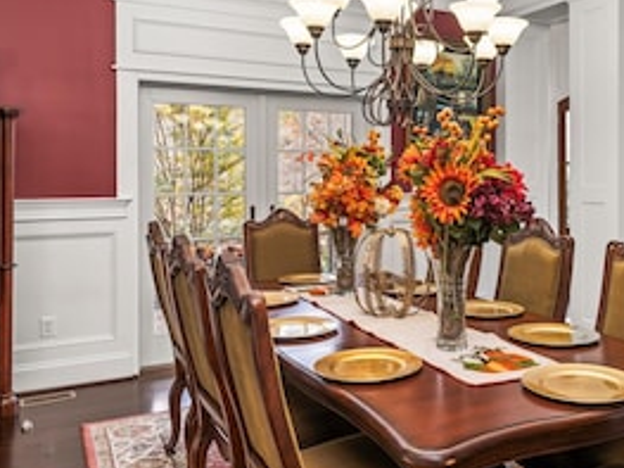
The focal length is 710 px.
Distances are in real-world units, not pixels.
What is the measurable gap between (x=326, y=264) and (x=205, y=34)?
5.59 feet

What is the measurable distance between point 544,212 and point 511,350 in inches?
143

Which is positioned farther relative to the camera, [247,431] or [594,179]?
[594,179]

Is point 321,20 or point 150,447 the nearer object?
point 321,20

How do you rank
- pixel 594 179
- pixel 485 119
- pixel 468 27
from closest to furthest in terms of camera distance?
pixel 485 119 → pixel 468 27 → pixel 594 179

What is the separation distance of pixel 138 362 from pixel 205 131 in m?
1.51

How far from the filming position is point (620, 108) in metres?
4.24

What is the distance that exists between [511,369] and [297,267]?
213 cm

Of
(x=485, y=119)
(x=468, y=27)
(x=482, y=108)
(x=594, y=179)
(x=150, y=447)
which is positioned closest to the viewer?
(x=485, y=119)

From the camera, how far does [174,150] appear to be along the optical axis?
190 inches

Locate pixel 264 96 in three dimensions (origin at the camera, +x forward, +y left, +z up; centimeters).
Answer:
(498, 30, 96)

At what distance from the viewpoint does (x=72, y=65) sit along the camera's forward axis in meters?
4.41

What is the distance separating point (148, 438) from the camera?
3.58m

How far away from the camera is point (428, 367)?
2034 mm

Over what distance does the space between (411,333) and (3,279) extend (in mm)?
2408

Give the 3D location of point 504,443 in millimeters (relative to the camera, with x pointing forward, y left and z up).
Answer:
(1538, -421, -451)

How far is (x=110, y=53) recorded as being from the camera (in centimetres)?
448

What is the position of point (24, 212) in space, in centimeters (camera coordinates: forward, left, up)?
(434, 156, 14)

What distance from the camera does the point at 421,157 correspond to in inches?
81.4

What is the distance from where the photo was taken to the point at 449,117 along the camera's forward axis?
2.01m

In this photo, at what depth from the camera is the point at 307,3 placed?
265cm

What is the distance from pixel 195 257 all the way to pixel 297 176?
2937 millimetres

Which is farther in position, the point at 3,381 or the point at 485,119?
the point at 3,381
